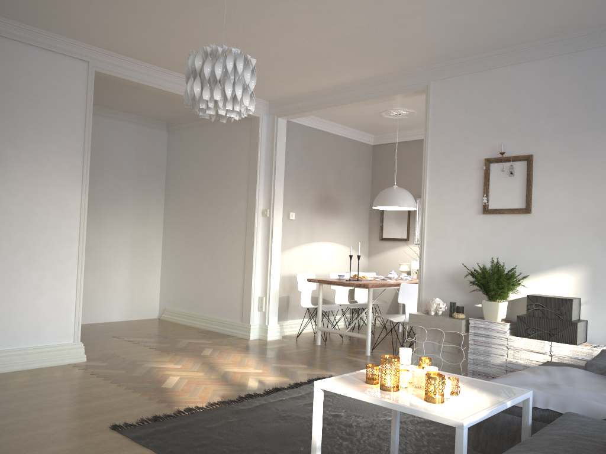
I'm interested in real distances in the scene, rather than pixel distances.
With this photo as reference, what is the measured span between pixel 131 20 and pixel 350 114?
125 inches

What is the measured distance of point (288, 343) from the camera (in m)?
5.97

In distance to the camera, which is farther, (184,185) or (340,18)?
(184,185)

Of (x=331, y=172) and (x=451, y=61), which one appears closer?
(x=451, y=61)

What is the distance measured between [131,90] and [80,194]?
5.95 ft

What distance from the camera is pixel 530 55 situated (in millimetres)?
4172

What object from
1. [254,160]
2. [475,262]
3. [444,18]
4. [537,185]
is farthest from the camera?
[254,160]

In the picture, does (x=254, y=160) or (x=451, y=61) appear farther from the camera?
(x=254, y=160)

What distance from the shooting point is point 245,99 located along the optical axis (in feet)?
8.34

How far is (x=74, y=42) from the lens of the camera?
449 cm

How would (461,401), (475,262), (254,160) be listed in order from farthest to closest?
1. (254,160)
2. (475,262)
3. (461,401)

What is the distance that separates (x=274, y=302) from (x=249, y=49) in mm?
2933

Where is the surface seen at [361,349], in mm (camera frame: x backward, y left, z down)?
(-5778, -648, 1261)

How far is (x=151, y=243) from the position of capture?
7387 millimetres

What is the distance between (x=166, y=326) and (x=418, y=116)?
4.17 m

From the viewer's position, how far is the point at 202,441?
2.89 meters

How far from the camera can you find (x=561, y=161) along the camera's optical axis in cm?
401

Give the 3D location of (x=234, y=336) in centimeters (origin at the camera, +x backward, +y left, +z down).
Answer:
(-627, 82, 121)

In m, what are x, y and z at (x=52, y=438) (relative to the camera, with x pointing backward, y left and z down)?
(-2.86, 1.36, 1.11)

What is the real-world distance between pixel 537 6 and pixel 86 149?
376 cm

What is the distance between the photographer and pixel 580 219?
3901mm

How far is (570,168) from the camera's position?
156 inches

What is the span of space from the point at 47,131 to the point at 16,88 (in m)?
0.40
